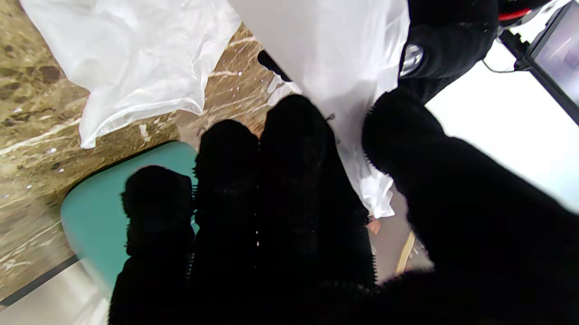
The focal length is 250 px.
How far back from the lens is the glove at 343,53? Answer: That's 8.0 centimetres.
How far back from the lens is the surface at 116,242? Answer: That's 21.8 centimetres.
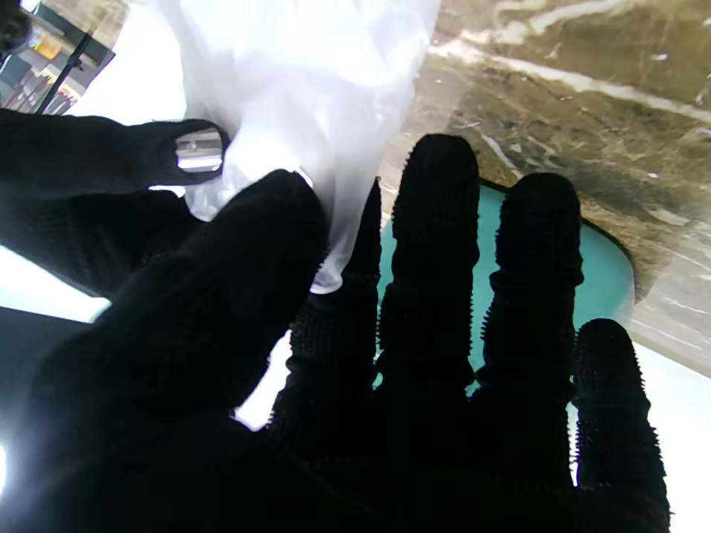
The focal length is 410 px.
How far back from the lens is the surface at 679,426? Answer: That's 42.2 centimetres.
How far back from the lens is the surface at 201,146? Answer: That's 14.7 centimetres.
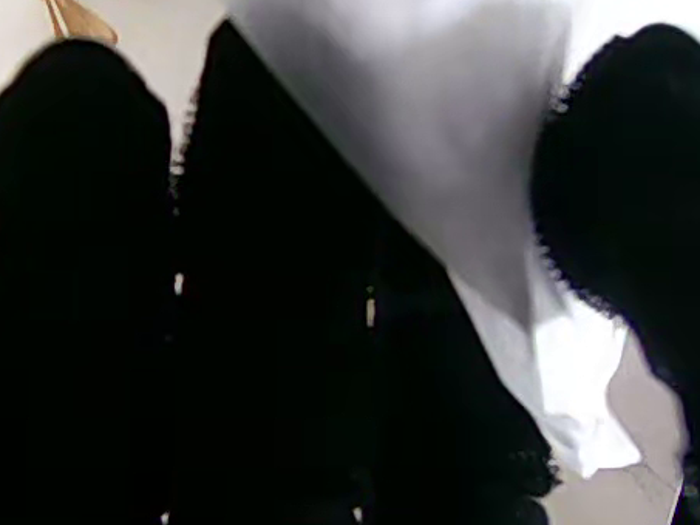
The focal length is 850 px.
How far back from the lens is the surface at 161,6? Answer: That's 84.1 centimetres.
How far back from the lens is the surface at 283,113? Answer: That's 9.3 centimetres.
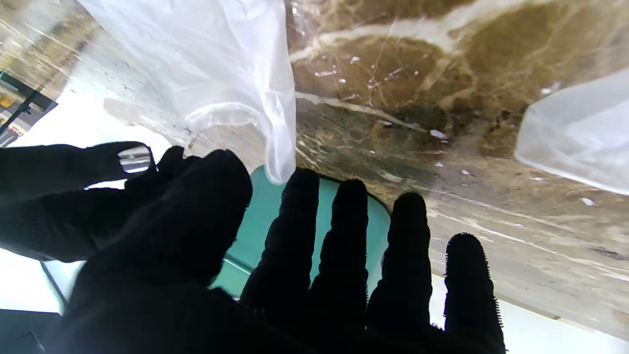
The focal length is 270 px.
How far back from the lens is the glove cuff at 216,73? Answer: That's 14.9 centimetres.
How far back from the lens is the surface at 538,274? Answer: That's 23.4 centimetres.
